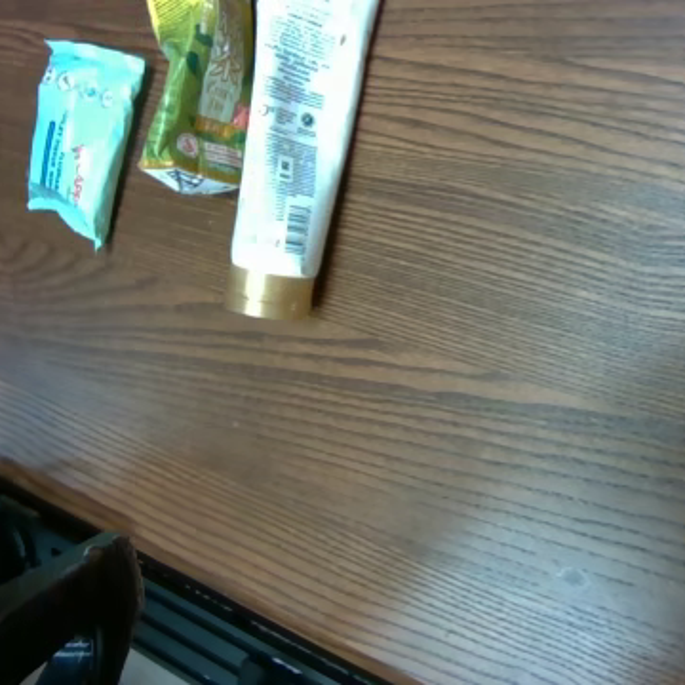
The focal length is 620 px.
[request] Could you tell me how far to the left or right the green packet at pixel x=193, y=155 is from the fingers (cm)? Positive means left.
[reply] 14.0
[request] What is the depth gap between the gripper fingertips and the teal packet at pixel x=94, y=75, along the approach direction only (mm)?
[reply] 374
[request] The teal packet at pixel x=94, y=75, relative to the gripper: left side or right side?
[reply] left
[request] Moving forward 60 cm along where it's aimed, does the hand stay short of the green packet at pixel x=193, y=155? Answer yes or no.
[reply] No
